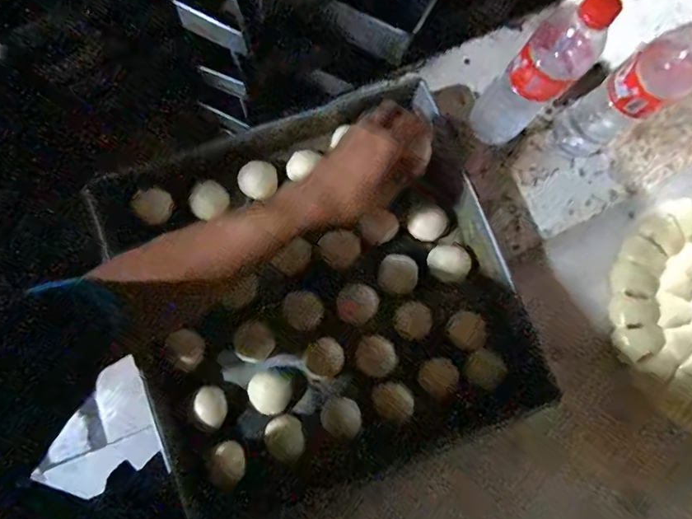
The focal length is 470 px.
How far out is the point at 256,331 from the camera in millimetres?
539

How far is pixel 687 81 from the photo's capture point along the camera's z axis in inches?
18.96

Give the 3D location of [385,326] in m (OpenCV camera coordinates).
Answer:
(0.044, 0.079, 0.550)

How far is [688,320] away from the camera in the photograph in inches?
23.47

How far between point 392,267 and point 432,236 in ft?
0.226

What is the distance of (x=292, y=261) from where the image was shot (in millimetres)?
549

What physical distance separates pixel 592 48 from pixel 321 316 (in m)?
0.389

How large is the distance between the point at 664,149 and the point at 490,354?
386 mm

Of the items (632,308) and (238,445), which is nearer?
(238,445)

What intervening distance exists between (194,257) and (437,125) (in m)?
0.353

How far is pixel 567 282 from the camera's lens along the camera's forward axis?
0.616 m

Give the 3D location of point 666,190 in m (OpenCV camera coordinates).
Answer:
(0.418, -0.089, 0.652)

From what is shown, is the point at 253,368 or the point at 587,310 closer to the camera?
the point at 253,368

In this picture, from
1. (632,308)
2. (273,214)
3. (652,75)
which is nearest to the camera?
(273,214)

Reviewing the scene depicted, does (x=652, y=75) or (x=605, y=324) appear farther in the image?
(x=605, y=324)

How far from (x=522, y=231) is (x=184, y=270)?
0.433m

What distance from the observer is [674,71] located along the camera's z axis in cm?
48.1

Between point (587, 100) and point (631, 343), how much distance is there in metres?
0.301

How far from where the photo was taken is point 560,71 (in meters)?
0.496

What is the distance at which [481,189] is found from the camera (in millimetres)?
615

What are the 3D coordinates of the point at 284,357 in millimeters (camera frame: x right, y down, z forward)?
(-74, 115, 543)

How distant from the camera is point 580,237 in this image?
0.635 m

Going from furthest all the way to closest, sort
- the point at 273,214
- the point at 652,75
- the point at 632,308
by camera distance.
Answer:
1. the point at 632,308
2. the point at 652,75
3. the point at 273,214
